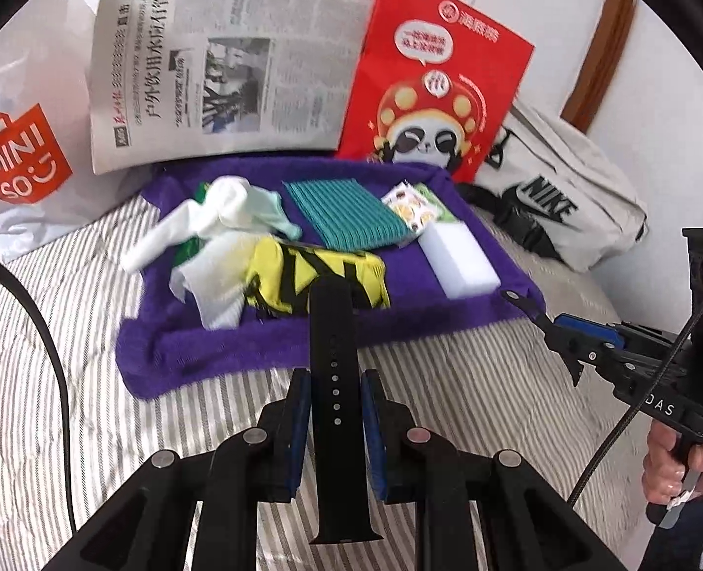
1. Range to the spot at pixel (380,427)? Reply in plain English.
The distance between the camera and the spot at pixel (380,427) comes out to 8 cm.
2. Range to the spot at pixel (301,542)? Reply in plain English.
The distance between the camera and the spot at pixel (301,542) comes out to 12 cm.
3. Range to the spot at pixel (504,455)? Reply in plain English.
The distance between the camera and the spot at pixel (504,455) comes out to 7 cm.
4. Range to the spot at pixel (457,477)? Reply in plain English.
The distance between the camera and the spot at pixel (457,477) comes out to 6 cm.
5. Range to the spot at pixel (95,284)? Reply in plain English.
The distance between the camera and the spot at pixel (95,284) comes out to 19 cm.
6. Range to the spot at pixel (353,235)? Reply in plain English.
The distance between the camera and the spot at pixel (353,235) comes out to 26 cm.
7. Looking at this photo, what's the depth of the spot at pixel (567,198)? Reply in plain English.
The depth of the spot at pixel (567,198) is 35 cm.
8. Give the 3D distance separating the spot at pixel (353,235) and the spot at pixel (567,198). Reply in plain English.
As the crow flies, the spot at pixel (353,235) to the spot at pixel (567,198) is 35 cm.
